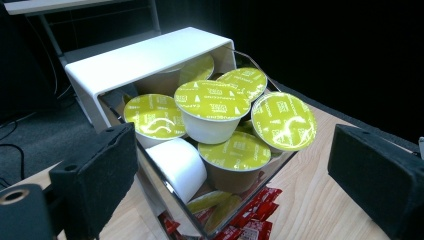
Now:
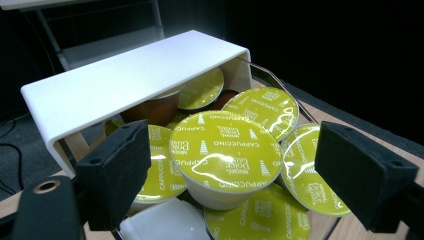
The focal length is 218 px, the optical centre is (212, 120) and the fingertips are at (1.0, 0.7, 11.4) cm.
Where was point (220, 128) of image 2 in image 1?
[209, 89]
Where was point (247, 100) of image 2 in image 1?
[231, 77]
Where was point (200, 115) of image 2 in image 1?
[195, 82]
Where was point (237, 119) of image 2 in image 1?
[221, 85]
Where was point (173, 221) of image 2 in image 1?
[177, 149]
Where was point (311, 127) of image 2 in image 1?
[276, 93]
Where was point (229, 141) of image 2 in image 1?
[215, 96]
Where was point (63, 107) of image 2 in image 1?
[98, 75]
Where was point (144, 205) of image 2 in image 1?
[156, 142]
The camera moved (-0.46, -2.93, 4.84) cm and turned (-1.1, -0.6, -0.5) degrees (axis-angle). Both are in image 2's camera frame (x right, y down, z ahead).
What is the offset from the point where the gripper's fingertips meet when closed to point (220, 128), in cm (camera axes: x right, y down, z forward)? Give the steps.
Match in image 1: (209, 89)
Lens distortion: small
Without the rotation = (209, 89) rotated by (1.1, 0.6, 0.5) degrees = (212, 85)
Disparity in y = 85 - 128 = -43 px
Pixels from centre = 85 - 120 = -35 px
Depth = (focal length * move down - pixels from centre * move ahead) / disparity = (218 * (-2.93) - (-35) * 4.84) / (-43) = (-638.74 - (-169.4)) / (-43) = -469.34 / (-43) = 10.9 cm
Right of the camera = (x - centre x) * depth / focal length = (220 - 212) * 10.9 / 218 = 0.4 cm
Down from the camera = (y - centre y) * depth / focal length = (128 - 120) * 10.9 / 218 = 0.4 cm
Offset = (right, down, depth) - fingertips = (0.4, 0.4, 10.9) - (1.0, 0.7, 11.4) = (-0.6, -0.3, -0.5) cm
Is that point where the fingertips would close? yes
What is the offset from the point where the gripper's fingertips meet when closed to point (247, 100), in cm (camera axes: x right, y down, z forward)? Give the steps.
Match in image 1: (231, 77)
Lens distortion: small
Without the rotation = (231, 77) rotated by (1.1, 0.6, 0.5) degrees = (234, 73)
Disparity in y = 73 - 100 = -27 px
Pixels from centre = 73 - 120 = -47 px
Depth = (focal length * move down - pixels from centre * move ahead) / disparity = (218 * (-2.93) - (-47) * 4.84) / (-27) = (-638.74 - (-227.48)) / (-27) = -411.26 / (-27) = 15.2 cm
Right of the camera = (x - centre x) * depth / focal length = (247 - 212) * 15.2 / 218 = 2.4 cm
Down from the camera = (y - centre y) * depth / focal length = (100 - 120) * 15.2 / 218 = -1.4 cm
Offset = (right, down, depth) - fingertips = (2.4, -1.4, 15.2) - (1.0, 0.7, 11.4) = (1.4, -2.1, 3.8) cm
Is that point where the fingertips would close? no
